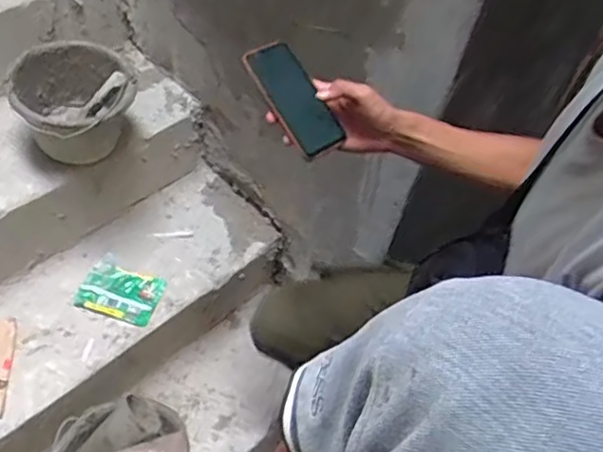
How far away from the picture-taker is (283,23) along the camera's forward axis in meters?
1.12

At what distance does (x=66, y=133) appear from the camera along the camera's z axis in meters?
1.08

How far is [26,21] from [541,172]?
1054 millimetres

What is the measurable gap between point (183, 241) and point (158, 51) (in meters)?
0.46

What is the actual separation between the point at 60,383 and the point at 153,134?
1.872 feet

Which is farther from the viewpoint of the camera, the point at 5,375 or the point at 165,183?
the point at 165,183

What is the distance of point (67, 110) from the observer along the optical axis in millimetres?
1222

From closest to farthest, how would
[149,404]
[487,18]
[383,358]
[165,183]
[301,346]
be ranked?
[383,358], [487,18], [301,346], [149,404], [165,183]

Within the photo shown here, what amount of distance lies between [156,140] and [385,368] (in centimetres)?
117.6

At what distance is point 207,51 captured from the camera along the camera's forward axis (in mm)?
1217

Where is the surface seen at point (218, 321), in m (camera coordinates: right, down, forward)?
(-0.201, 0.231, 1.441)

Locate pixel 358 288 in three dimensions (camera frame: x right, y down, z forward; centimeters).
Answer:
(9.4, 10.3, 99.7)

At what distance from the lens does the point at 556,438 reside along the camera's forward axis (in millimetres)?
204

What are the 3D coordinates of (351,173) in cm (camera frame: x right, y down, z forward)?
(9.6, -10.1, 115.7)

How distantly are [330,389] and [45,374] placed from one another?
913 mm

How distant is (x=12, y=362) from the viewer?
109.1cm

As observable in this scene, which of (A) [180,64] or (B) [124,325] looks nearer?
(B) [124,325]

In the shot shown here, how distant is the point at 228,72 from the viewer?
1207 millimetres

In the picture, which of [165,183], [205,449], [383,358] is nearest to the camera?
[383,358]

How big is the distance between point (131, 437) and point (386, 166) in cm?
66.5

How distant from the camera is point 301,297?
3.301ft

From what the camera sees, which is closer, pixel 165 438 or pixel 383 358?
pixel 383 358

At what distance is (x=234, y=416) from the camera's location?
4.427ft
